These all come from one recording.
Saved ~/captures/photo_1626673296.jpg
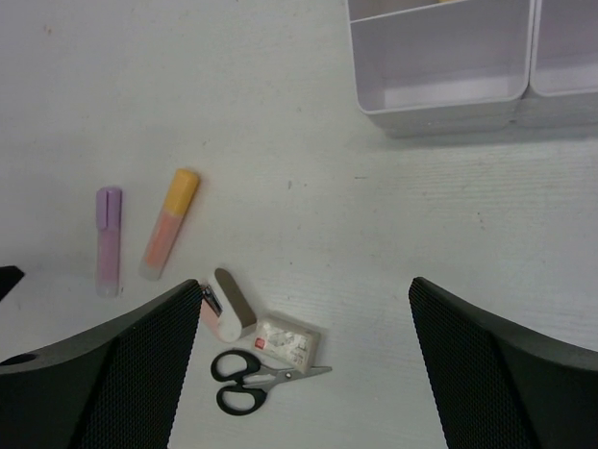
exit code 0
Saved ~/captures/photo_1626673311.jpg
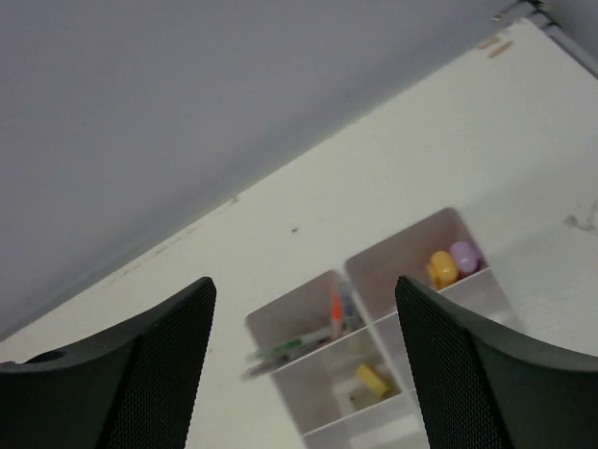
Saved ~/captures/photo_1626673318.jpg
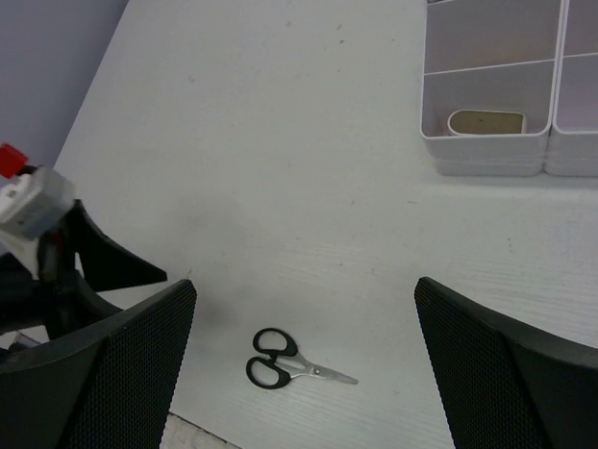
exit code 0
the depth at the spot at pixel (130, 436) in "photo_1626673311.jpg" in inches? 3.1 inches
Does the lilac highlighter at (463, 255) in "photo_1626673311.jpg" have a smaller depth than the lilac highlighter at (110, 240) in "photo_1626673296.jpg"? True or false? true
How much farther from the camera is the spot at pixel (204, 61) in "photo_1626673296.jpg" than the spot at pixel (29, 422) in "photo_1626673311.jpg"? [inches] 12.5 inches
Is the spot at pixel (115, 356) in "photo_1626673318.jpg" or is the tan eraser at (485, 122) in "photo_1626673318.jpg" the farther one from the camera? the tan eraser at (485, 122) in "photo_1626673318.jpg"
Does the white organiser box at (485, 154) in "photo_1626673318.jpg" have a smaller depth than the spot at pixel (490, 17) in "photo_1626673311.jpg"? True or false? true
